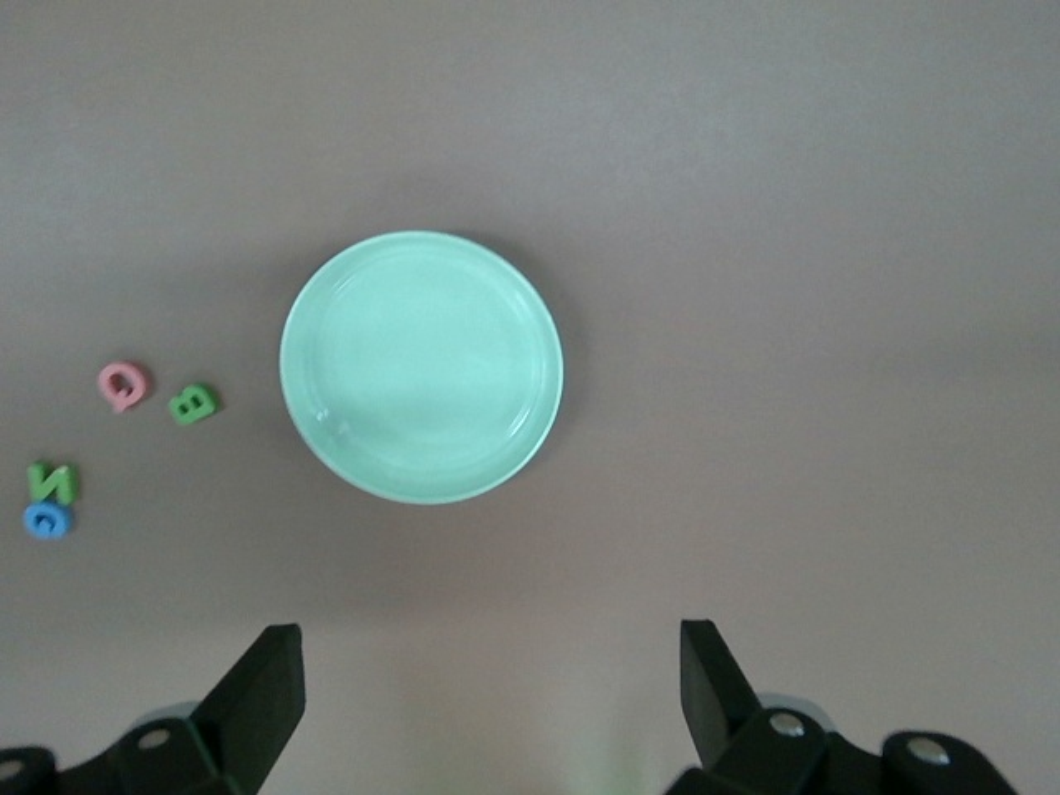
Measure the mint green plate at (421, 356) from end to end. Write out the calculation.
Real size ≈ 19.7 cm
Opposite edges: (280, 367), (562, 367)
Size in pixels = 562 - 280 = 282 px
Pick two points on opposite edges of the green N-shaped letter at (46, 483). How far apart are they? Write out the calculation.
Real size ≈ 3.6 cm
Opposite edges: (28, 483), (77, 483)
Size in pixels = 77 - 28 = 49 px
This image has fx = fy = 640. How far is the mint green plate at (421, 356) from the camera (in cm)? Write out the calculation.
Depth = focal length · real size / size in pixels = 640 · 19.7 / 282 = 44.7 cm
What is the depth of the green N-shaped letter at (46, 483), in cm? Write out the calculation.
Depth = focal length · real size / size in pixels = 640 · 3.6 / 49 = 47.0 cm
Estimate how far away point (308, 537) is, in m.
0.52
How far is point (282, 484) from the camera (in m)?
0.51
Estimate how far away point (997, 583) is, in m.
0.54
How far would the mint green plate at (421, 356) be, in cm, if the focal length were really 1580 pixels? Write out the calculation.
Depth = focal length · real size / size in pixels = 1580 · 19.7 / 282 = 110.4 cm
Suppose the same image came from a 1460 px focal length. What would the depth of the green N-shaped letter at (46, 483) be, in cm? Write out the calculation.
Depth = focal length · real size / size in pixels = 1460 · 3.6 / 49 = 107.3 cm
